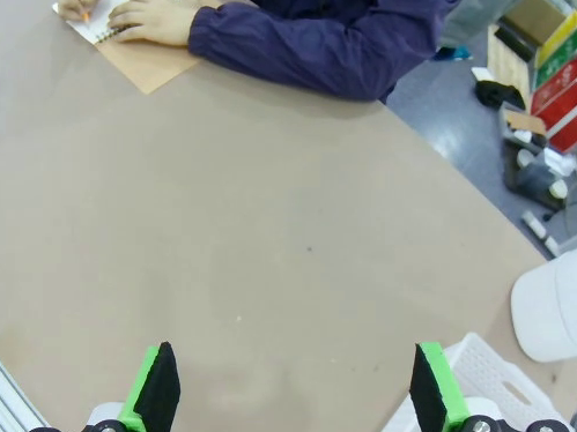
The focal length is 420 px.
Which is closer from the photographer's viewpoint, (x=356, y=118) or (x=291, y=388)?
(x=291, y=388)

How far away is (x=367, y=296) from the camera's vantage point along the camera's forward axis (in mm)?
469

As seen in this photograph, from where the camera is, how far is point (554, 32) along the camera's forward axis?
2.074m

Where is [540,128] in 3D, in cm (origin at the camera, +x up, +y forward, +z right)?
(45.7, 182.8, 126.4)

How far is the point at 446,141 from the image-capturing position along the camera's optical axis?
1.779 m

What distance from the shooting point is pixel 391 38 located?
51.2cm

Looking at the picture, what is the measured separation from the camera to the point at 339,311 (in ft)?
1.497

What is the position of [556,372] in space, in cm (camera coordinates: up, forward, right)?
(-21.5, 47.3, 37.4)

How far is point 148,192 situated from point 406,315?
1.091ft

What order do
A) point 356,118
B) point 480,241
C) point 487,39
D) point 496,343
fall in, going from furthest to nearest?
1. point 487,39
2. point 356,118
3. point 480,241
4. point 496,343

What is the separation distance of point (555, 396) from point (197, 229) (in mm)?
524

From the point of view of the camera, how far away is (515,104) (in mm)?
1915

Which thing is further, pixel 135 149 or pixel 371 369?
pixel 135 149

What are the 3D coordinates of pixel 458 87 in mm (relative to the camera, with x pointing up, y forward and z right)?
(660, 1941, 851)

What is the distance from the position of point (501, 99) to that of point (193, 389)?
2068 millimetres

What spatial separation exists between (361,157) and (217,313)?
0.272 meters

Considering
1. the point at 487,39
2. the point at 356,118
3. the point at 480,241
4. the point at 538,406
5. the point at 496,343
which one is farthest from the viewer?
the point at 487,39

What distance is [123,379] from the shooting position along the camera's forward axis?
383 mm

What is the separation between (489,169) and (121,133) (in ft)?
5.588

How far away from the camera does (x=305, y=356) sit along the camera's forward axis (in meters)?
0.429

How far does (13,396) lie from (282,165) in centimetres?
47.9

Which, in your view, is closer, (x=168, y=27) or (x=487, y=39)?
(x=168, y=27)

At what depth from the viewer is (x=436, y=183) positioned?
21.80 inches
